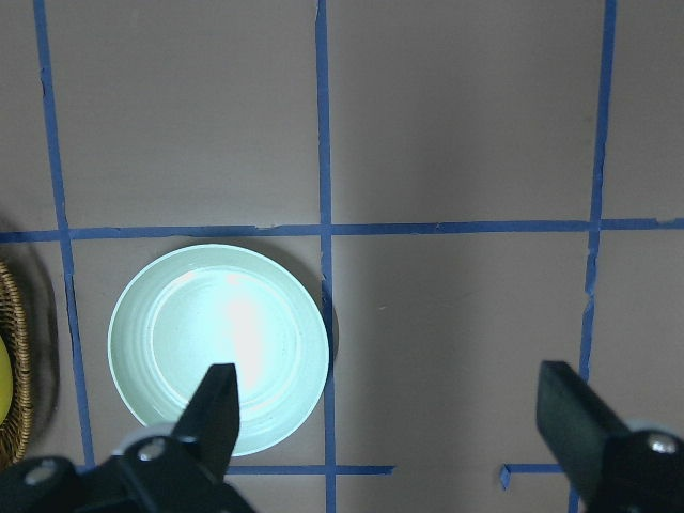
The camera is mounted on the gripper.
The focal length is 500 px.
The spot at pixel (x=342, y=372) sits 47.1 cm from the camera.
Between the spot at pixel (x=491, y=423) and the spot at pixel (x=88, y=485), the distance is 43.8 cm.
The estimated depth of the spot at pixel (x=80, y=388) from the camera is 47.9 cm.
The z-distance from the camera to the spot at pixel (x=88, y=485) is 9.8 cm.
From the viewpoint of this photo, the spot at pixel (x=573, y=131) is 42.9 cm away.
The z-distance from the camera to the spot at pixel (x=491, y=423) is 47.7 cm.
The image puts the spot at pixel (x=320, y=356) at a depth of 45.0 cm.
